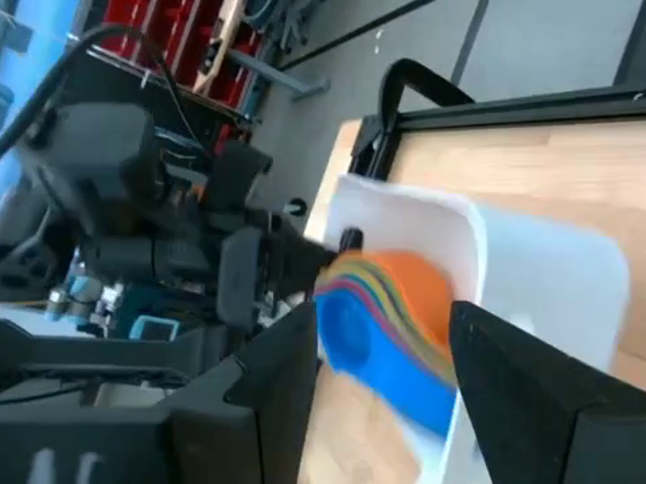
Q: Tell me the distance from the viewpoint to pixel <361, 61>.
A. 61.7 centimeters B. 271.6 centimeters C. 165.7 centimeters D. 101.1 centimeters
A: B.
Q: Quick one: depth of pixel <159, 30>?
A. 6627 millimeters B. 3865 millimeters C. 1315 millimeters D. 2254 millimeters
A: B.
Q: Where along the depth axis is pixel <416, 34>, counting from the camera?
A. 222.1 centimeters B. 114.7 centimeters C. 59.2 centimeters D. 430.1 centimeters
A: A.
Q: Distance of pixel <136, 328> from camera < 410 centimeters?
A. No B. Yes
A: B.
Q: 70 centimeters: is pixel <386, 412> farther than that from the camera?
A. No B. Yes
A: A.
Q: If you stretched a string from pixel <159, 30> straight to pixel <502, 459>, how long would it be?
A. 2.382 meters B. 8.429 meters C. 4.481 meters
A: C.
